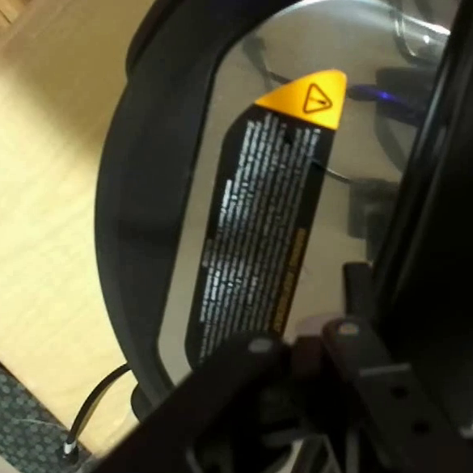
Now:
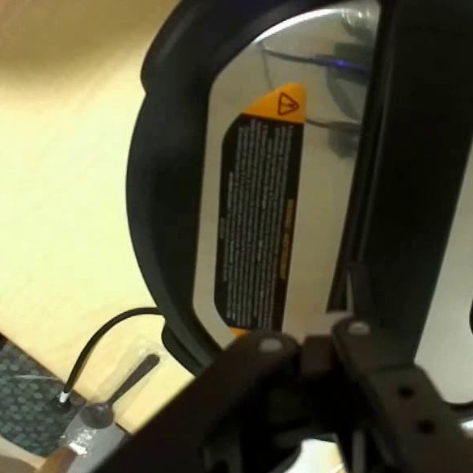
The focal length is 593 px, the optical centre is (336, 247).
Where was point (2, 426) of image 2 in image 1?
[26, 466]
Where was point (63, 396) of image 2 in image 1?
[67, 447]
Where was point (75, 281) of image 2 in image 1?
[87, 320]
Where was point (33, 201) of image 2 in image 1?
[49, 228]
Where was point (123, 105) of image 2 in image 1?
hidden
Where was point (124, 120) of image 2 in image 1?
hidden
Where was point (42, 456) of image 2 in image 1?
out of view
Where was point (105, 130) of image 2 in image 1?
hidden
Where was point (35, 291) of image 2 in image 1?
[45, 327]
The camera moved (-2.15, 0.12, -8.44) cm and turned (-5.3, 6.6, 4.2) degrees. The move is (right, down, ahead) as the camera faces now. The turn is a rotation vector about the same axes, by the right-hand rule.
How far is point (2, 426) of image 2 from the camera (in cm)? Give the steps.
In image 1: (26, 466)
Lens distortion: small
Without the rotation = (26, 466) rotated by (5.3, -6.6, -4.2) degrees = (-39, 443)
Shift in x = -39 - 2 = -41 px
Pixels from centre = -39 - 336 = -375 px
Depth = (focal length * move right - pixels from centre * move ahead) / shift = (593 * (-2.15) - (-375) * (-8.44)) / (-41) = (-1274.95 - 3165) / (-41) = -4439.95 / (-41) = 108.3 cm
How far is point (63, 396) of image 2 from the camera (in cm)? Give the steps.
In image 1: (67, 447)
Lens distortion: small
Without the rotation = (67, 447) rotated by (5.3, -6.6, -4.2) degrees = (3, 420)
Shift in x = 3 - 63 = -60 px
Pixels from centre = 3 - 336 = -333 px
Depth = (focal length * move right - pixels from centre * move ahead) / shift = (593 * (-2.15) - (-333) * (-8.44)) / (-60) = (-1274.95 - 2810.52) / (-60) = -4085.47 / (-60) = 68.1 cm
